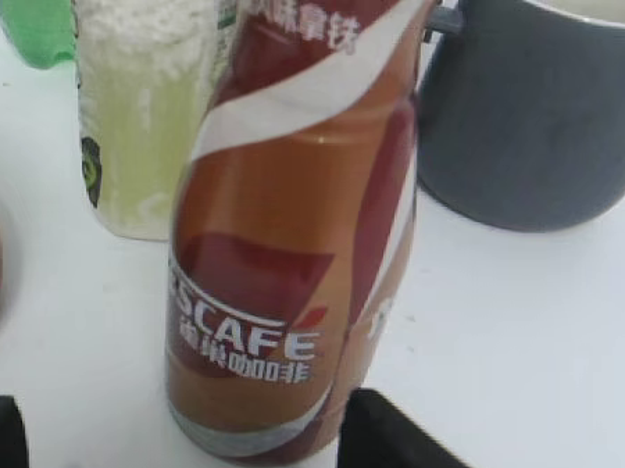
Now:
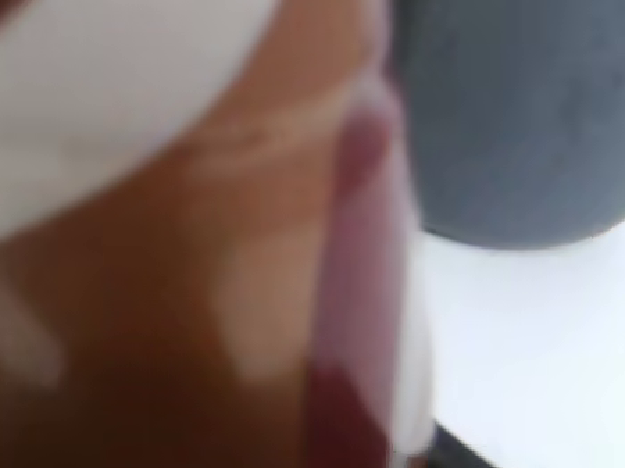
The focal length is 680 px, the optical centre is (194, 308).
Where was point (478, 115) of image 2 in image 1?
[486, 133]
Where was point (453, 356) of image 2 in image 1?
[443, 287]
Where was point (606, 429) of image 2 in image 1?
[530, 342]
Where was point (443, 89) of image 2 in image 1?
[467, 113]
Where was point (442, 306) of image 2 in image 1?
[443, 257]
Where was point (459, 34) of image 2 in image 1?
[481, 78]
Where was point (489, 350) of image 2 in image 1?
[467, 288]
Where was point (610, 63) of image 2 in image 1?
[573, 111]
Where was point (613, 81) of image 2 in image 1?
[574, 122]
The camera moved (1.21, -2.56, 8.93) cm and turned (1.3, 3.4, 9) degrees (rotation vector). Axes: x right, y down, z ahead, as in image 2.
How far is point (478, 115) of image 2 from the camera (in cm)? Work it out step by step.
In image 1: (486, 133)
Lens distortion: small
Corrected for the turn = (486, 133) rotated by (-1.3, -3.4, -9) degrees = (409, 114)
Shift in x = 409 − 478 = -69 px
Pixels from centre = 409 − 194 = 215 px
Depth = (focal length × move right − pixels from centre × move ahead) / shift = (680 × 1.21 − 215 × 8.93) / (-69) = (822.8 − 1919.95) / (-69) = -1097.15 / (-69) = 15.9 cm
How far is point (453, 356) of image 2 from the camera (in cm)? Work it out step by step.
In image 1: (443, 287)
Lens distortion: small
Corrected for the turn = (443, 287) rotated by (-1.3, -3.4, -9) degrees = (393, 268)
Shift in y = 268 − 356 = -88 px
Pixels from centre = 268 − 308 = -40 px
Depth = (focal length × move down − pixels from centre × move ahead) / shift = (680 × (-2.56) − (-40) × 8.93) / (-88) = (-1740.8 − (-357.2)) / (-88) = -1383.6 / (-88) = 15.7 cm
